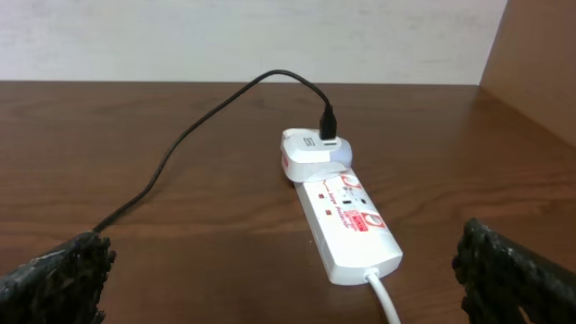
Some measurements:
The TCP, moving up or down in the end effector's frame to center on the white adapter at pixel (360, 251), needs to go 14 cm down.
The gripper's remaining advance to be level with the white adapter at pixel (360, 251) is 15 cm.
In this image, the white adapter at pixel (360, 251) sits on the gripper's right.
